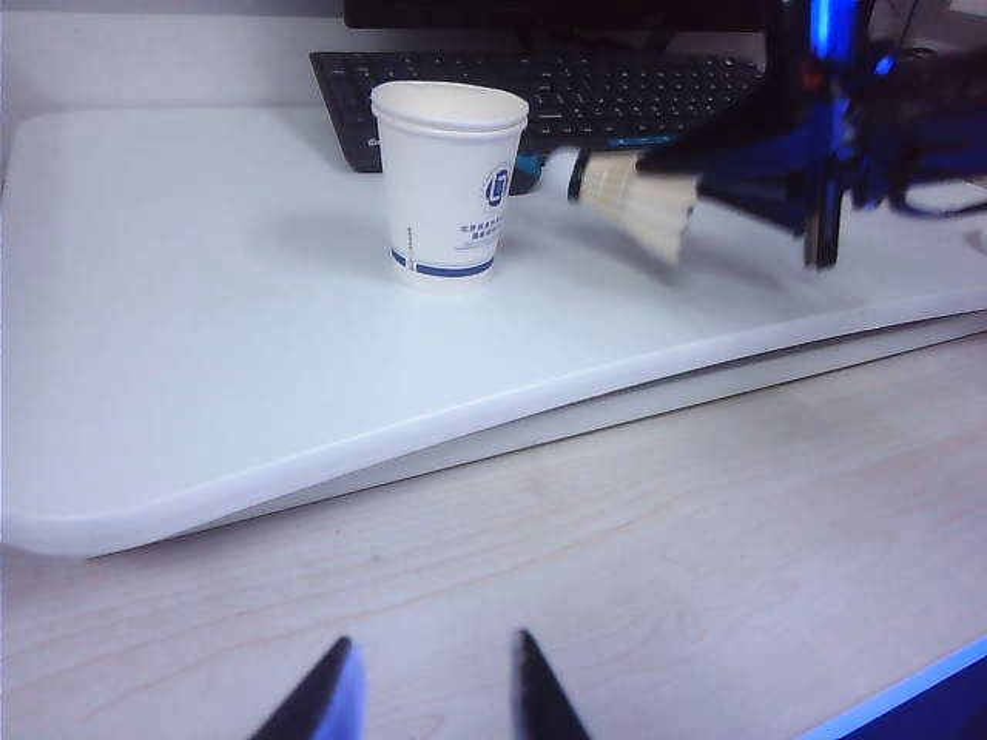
How distant is the cup from the gripper fingertips?
The separation between the fingertips and the cup measures 0.253 meters.

